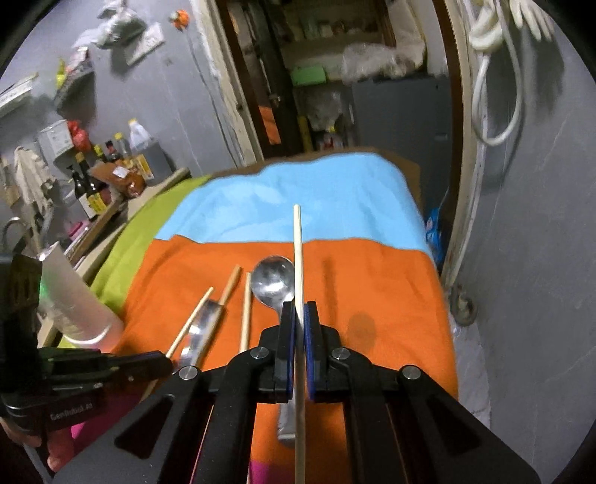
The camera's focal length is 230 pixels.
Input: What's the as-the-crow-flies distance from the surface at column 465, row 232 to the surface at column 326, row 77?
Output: 1435mm
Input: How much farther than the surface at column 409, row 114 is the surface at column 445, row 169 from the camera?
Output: 126mm
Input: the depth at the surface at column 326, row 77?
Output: 1336mm
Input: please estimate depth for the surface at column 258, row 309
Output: 183mm
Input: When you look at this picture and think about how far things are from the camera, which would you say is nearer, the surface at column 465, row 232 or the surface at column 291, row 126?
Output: the surface at column 465, row 232
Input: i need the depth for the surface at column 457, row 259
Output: 759mm
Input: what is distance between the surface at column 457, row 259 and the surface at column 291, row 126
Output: 1191mm
